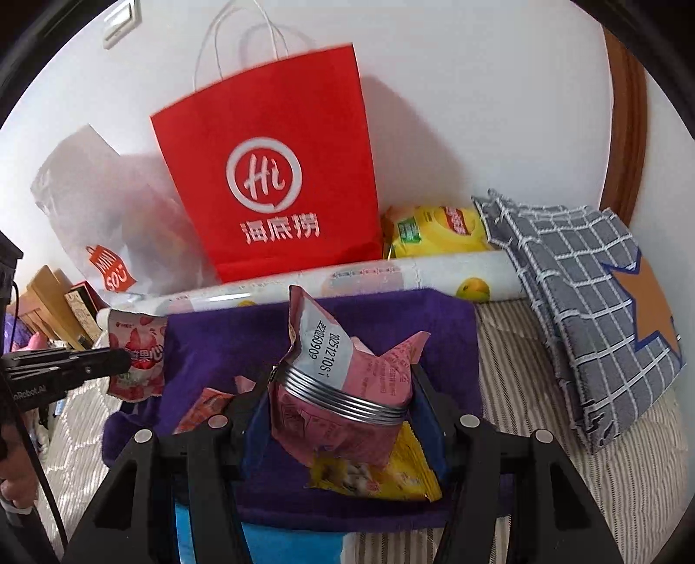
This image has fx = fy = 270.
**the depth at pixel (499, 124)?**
26.7 centimetres

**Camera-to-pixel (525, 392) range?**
19.2 centimetres

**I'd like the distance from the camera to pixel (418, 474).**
14.0 centimetres

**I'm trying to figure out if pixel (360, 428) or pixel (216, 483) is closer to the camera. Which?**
pixel (216, 483)

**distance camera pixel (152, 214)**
28.3 centimetres

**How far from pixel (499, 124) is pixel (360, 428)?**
40.7 centimetres

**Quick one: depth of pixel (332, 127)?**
20.4 centimetres

